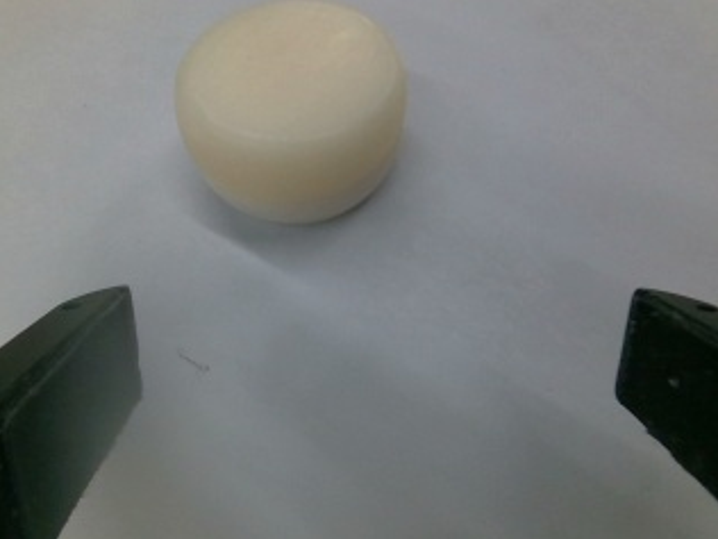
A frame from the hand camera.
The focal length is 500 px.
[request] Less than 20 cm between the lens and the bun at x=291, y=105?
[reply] yes
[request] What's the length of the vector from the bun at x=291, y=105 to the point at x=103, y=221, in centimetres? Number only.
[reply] 8
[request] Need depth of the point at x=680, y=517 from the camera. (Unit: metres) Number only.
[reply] 0.12
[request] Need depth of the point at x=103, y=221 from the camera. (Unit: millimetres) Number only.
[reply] 154
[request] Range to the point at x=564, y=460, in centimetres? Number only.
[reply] 12
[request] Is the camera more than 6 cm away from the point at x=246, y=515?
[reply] yes
